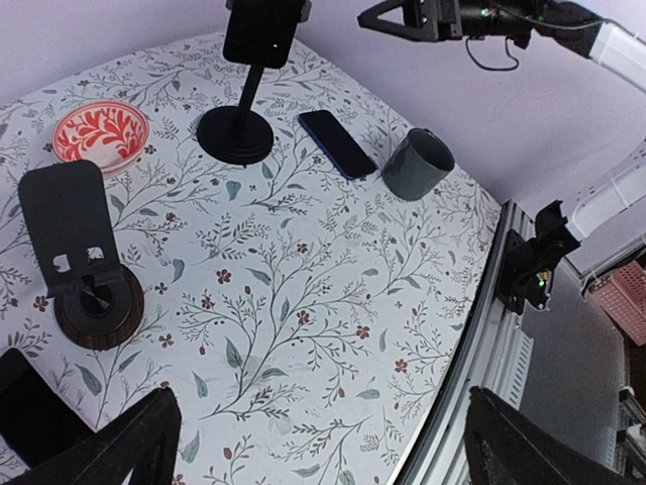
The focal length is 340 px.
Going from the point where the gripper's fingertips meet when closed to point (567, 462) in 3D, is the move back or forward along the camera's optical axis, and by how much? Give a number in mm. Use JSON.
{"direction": "back", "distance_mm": 45}

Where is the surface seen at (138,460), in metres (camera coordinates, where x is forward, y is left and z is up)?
(0.071, 0.049, -0.060)

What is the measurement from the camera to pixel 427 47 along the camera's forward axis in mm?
625

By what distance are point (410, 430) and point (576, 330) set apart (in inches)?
19.78

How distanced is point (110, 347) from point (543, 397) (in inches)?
23.83

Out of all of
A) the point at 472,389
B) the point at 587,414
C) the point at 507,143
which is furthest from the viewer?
the point at 507,143

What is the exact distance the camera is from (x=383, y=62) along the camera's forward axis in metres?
0.694

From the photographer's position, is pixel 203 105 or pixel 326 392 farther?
pixel 203 105

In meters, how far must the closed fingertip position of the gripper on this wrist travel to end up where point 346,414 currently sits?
0.267

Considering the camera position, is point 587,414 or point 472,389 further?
point 587,414

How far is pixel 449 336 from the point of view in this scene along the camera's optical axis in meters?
0.432

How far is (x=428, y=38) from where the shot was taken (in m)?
0.299

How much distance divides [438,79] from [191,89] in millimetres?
497

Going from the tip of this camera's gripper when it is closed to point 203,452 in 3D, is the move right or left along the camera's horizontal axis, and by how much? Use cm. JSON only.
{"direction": "left", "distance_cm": 10.4}

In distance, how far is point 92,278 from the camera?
0.808 ft

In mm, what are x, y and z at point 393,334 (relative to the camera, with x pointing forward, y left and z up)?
(400, -89, -117)

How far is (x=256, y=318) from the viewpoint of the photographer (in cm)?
34.6

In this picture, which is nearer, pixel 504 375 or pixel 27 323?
pixel 27 323

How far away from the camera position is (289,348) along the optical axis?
0.342 m

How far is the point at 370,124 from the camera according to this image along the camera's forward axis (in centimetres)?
63.1

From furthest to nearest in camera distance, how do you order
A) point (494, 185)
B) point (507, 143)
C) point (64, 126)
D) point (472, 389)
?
point (494, 185) > point (507, 143) > point (472, 389) > point (64, 126)

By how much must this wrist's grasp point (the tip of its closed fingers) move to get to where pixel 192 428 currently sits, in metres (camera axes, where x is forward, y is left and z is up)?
(0.168, 0.114, -0.119)

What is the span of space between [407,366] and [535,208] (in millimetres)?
553

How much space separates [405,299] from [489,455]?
36.5cm

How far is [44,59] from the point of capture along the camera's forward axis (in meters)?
0.359

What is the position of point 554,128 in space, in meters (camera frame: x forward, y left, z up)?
(0.573, -0.485, 0.225)

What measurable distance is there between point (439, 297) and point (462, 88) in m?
0.454
